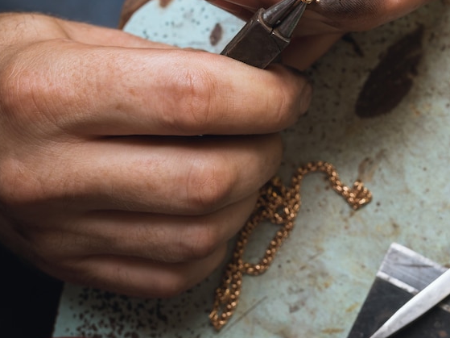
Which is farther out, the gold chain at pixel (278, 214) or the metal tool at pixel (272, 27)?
the gold chain

